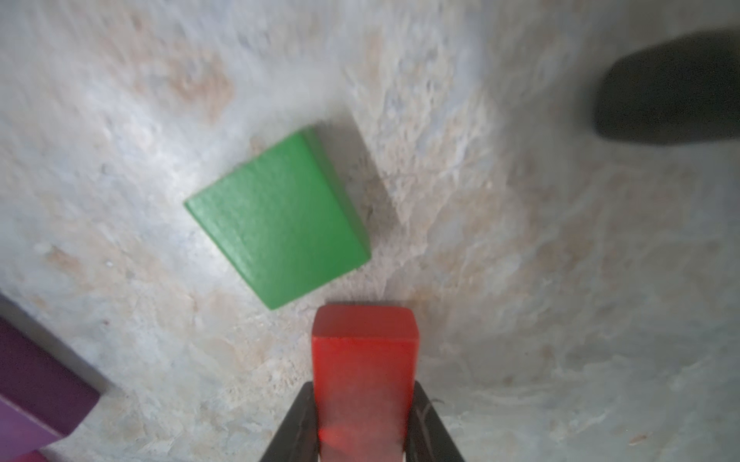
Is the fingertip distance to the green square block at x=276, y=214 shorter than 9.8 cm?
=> Yes.
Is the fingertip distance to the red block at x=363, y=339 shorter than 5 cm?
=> Yes.
